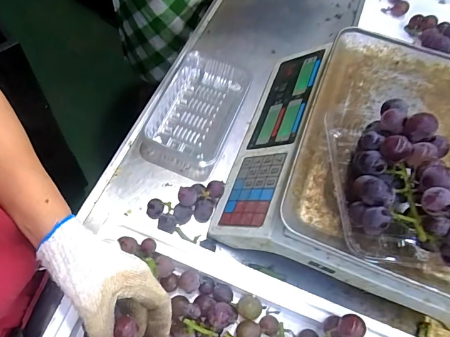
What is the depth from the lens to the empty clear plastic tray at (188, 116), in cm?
57.1
